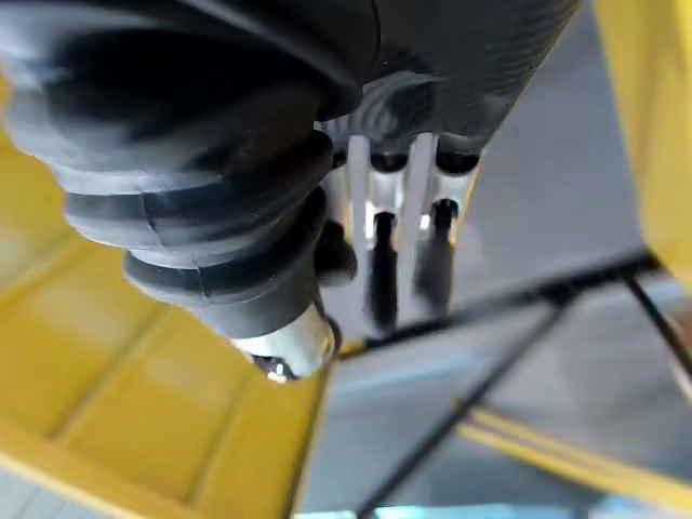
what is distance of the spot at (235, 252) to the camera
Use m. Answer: 0.063
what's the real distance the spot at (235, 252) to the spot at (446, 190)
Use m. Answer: 0.090
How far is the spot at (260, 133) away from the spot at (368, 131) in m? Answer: 0.053
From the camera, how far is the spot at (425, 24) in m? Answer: 0.061
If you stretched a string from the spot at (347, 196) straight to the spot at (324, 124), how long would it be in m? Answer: 0.042
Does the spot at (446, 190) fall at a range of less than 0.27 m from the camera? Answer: Yes
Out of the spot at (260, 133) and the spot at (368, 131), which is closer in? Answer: spot at (260, 133)
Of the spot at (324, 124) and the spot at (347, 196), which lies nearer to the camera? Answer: spot at (324, 124)
